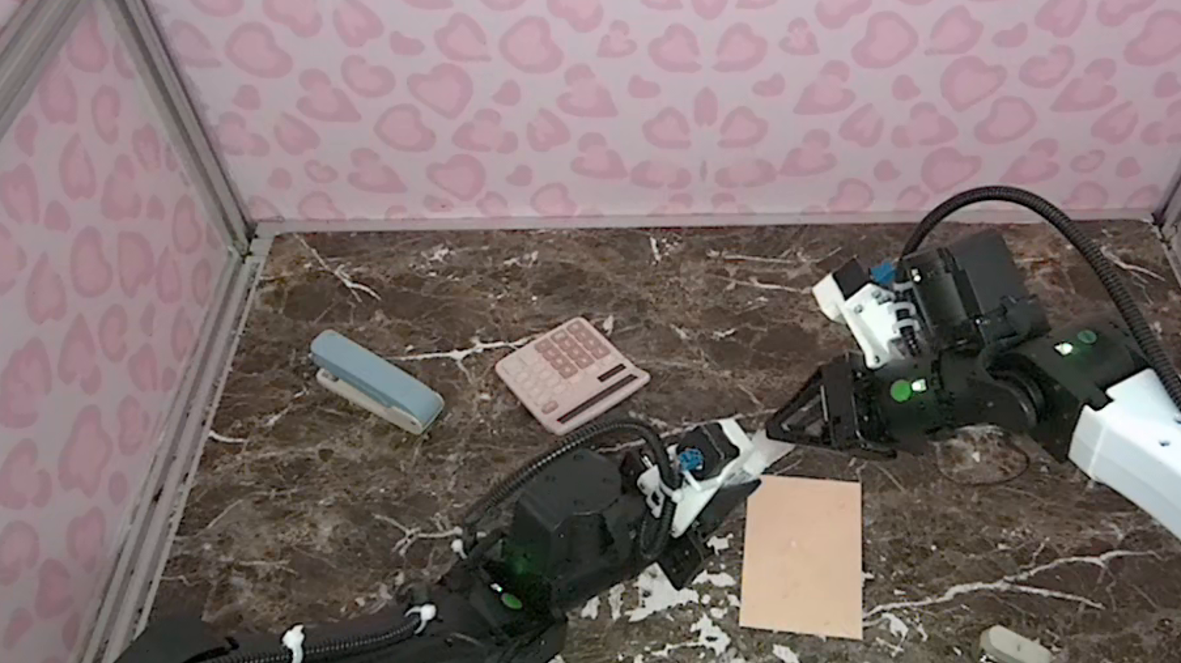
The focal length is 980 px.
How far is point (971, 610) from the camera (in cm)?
91.1
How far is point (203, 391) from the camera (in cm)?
110.9
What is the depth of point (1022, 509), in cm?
97.9
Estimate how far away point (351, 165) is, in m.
1.204
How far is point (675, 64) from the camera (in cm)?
110.1
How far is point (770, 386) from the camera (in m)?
1.075
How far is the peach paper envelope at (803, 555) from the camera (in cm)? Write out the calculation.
Physical size ≈ 15.8 cm
Endpoints: (803, 477), (803, 633)
Size in pixels = 633 - 477 = 156 px
Distance from the camera = focal length × physical size / size in pixels = 980 × 15.8 / 156 = 99.3 cm
